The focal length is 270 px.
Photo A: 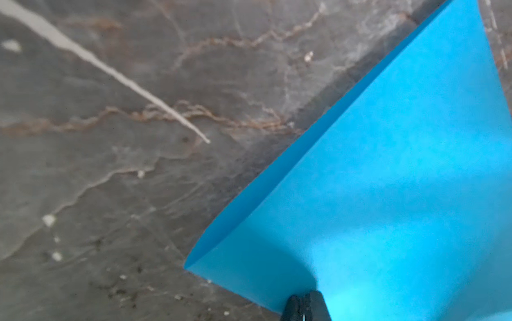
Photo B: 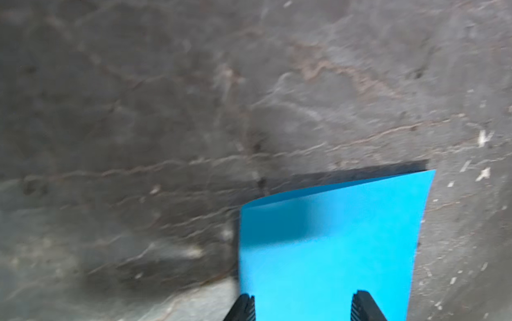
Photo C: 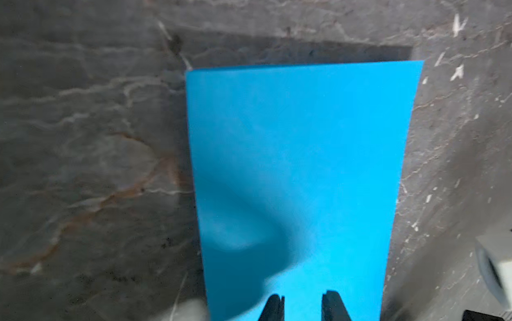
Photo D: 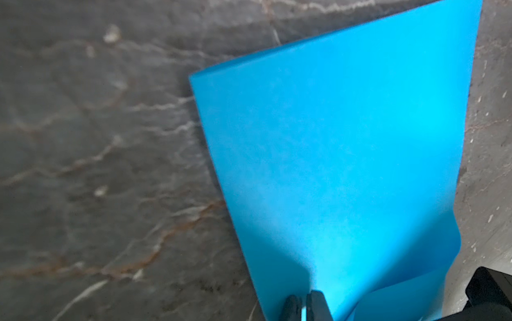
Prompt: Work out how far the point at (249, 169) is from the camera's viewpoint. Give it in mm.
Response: 69 millimetres

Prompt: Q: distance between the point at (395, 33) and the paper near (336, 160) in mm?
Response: 37 millimetres

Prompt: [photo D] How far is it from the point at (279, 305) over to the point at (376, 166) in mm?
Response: 53 millimetres

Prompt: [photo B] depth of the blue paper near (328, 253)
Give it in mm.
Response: 120 millimetres

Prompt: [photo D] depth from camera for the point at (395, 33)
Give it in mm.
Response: 70 millimetres

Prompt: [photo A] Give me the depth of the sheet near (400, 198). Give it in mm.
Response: 82 millimetres

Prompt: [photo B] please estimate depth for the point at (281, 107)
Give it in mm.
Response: 93 millimetres

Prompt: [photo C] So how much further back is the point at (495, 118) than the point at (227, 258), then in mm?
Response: 75 millimetres

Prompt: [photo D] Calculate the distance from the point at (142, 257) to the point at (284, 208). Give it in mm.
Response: 36 millimetres

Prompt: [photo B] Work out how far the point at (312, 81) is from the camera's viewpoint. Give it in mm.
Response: 93 millimetres

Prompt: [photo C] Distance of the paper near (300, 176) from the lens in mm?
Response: 96 millimetres

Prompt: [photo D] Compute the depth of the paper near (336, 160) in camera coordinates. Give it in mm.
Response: 78 millimetres

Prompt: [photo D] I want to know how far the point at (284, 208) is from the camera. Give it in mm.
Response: 77 millimetres

